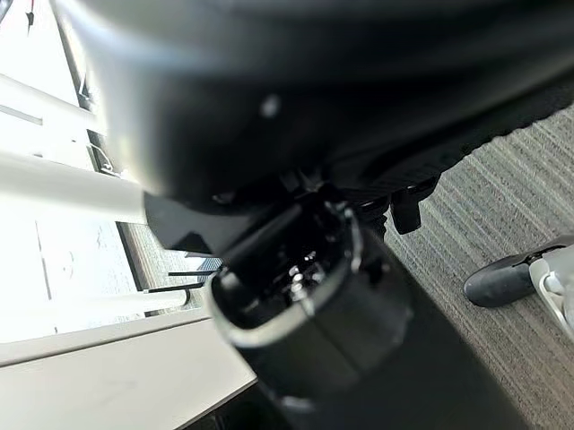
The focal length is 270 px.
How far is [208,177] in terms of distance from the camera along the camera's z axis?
0.203 ft

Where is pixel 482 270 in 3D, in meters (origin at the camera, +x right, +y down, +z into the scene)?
(0.373, 0.089, 0.516)

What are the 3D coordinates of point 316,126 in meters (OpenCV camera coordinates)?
(0.006, -0.020, 0.056)

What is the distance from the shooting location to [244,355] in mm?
66

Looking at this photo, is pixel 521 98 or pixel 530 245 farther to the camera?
pixel 530 245

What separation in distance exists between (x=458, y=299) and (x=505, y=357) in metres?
0.124

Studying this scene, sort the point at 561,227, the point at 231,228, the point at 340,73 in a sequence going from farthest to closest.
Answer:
1. the point at 561,227
2. the point at 231,228
3. the point at 340,73

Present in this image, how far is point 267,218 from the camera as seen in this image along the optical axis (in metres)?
0.070

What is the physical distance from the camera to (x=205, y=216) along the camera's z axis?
7.1cm

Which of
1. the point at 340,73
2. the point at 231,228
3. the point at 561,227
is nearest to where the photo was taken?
the point at 340,73

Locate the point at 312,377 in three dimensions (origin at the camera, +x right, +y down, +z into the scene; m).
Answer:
(0.006, 0.036, 0.063)

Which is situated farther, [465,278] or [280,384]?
[465,278]

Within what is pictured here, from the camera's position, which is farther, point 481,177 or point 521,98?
point 481,177

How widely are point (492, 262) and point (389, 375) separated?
0.593 m

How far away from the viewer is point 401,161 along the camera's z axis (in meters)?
0.073

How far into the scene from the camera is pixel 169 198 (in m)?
0.069

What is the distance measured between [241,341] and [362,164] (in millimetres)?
54

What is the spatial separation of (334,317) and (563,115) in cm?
69.3

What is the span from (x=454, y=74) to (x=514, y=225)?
0.603 m

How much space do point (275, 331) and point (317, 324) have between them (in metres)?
0.010

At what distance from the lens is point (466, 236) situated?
53.8 centimetres

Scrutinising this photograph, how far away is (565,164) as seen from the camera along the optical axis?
484mm

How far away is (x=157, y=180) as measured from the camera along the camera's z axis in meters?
0.064
